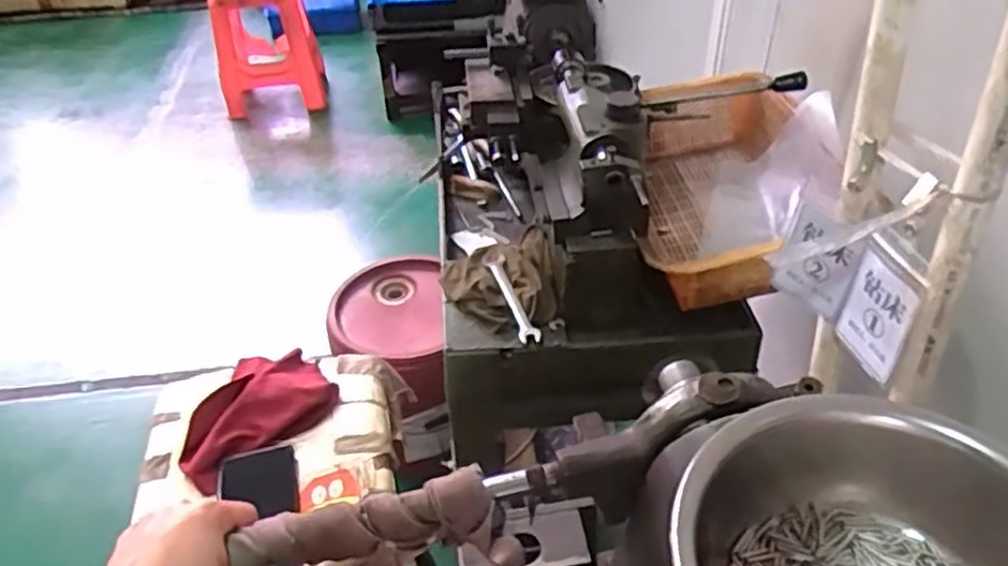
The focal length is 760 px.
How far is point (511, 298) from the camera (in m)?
0.89
